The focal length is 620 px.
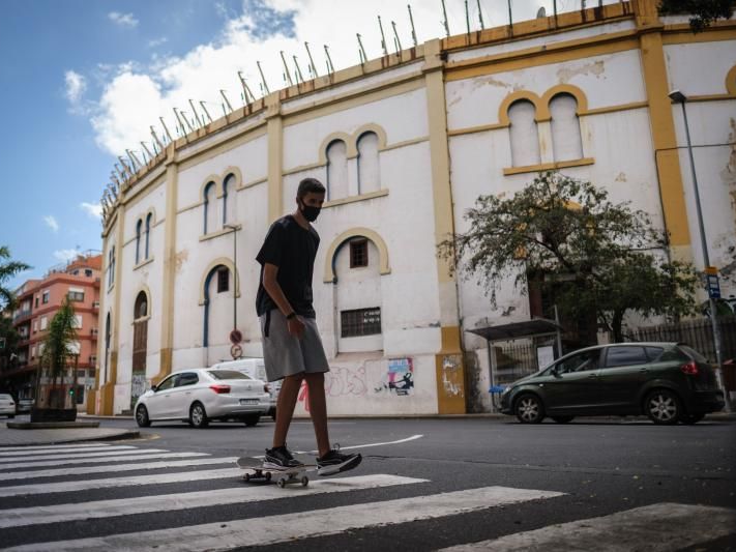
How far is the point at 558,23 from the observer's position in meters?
20.8

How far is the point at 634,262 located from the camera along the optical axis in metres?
15.7

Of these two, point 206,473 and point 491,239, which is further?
point 491,239

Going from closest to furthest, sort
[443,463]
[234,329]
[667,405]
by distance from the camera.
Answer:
[443,463] → [667,405] → [234,329]

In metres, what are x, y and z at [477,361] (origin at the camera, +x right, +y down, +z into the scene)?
(3.47, 2.72, 19.53)

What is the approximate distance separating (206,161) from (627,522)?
28001mm

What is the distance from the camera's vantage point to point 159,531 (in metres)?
2.91

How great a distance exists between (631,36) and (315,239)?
1943 centimetres

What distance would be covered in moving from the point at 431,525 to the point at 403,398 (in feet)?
58.7

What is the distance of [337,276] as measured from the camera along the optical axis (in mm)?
23310

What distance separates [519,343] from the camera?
18.3 metres

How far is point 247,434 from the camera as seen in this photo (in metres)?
11.3

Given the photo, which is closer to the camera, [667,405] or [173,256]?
[667,405]

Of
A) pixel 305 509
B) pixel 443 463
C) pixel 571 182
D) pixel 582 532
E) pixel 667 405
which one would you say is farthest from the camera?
pixel 571 182

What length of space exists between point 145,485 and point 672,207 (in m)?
18.2

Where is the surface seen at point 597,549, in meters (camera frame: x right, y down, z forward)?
(0.88, 1.04, 2.35)

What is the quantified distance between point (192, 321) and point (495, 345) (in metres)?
14.7

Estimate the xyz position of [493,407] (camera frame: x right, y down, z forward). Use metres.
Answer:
(3.75, 3.93, 18.46)

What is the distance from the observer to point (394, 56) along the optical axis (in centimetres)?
2300

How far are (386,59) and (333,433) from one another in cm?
1631

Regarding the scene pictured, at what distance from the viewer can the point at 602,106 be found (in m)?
20.2

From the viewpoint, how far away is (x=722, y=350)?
14970mm

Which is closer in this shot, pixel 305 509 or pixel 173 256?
pixel 305 509
